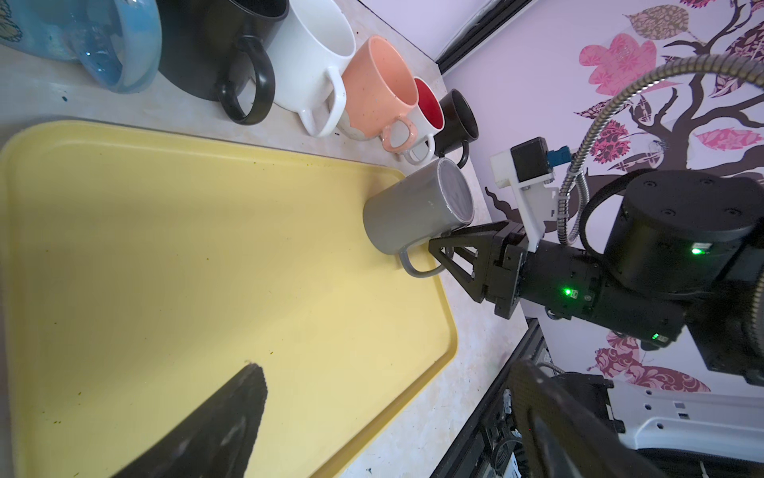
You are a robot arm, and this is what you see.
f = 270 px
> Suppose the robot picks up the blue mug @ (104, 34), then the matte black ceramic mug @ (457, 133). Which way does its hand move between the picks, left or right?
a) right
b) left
a
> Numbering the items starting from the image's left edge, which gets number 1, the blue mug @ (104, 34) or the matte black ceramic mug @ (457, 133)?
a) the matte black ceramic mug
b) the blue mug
b
